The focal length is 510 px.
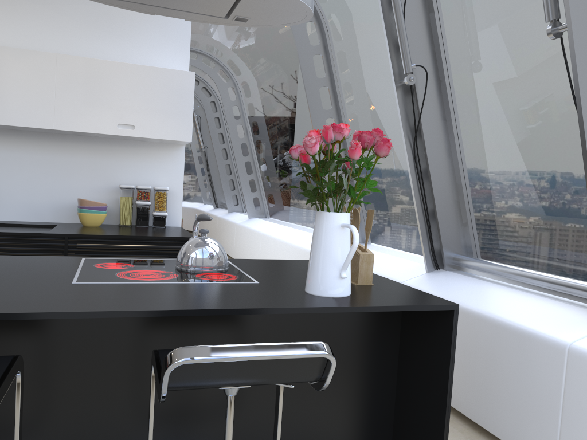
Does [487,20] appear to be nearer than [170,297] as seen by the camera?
No

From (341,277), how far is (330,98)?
337cm

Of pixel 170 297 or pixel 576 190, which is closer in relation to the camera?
pixel 170 297

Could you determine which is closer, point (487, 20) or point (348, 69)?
point (487, 20)

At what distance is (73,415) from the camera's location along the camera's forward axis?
165 cm

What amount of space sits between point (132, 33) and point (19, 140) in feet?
3.79

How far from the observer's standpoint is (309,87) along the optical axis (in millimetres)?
4707

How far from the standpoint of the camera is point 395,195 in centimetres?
424

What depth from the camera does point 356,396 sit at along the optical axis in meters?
1.99

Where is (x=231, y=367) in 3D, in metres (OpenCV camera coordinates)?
(-0.14, 0.33, 1.15)

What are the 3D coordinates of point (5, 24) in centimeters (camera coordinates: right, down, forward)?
(-206, -139, 363)

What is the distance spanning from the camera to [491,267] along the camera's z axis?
309cm

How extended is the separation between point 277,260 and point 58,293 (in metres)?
1.17

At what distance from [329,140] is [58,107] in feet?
8.35

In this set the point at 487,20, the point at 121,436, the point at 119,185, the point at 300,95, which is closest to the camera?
the point at 121,436

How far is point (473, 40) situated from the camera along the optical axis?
117 inches

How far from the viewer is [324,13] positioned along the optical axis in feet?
15.1

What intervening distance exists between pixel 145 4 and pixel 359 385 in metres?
1.78

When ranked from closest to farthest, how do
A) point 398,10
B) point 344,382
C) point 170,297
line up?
point 170,297 < point 344,382 < point 398,10

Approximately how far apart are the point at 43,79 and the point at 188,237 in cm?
146

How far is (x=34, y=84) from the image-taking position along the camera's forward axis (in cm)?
341

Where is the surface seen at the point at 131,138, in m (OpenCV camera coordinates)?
(-1.22, -0.61, 3.84)

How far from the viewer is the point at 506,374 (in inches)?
97.1
